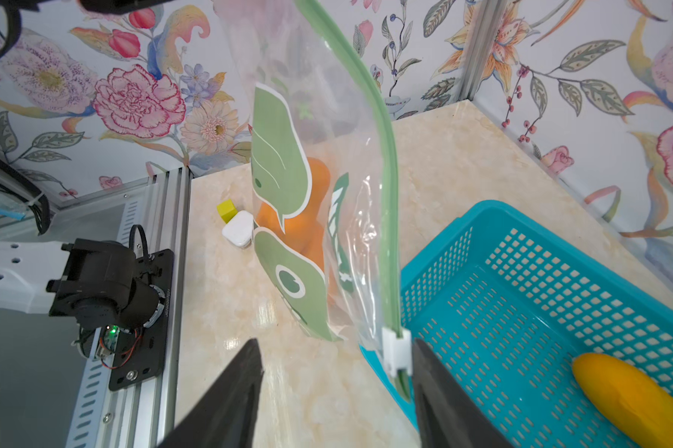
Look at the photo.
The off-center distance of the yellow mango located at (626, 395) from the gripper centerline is 29.3 cm right.
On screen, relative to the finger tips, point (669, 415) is lower.
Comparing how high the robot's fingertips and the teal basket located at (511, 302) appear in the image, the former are lower.
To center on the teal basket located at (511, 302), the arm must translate right.
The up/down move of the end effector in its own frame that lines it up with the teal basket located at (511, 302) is 17.9 cm down.
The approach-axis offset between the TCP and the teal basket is 21.0 cm.
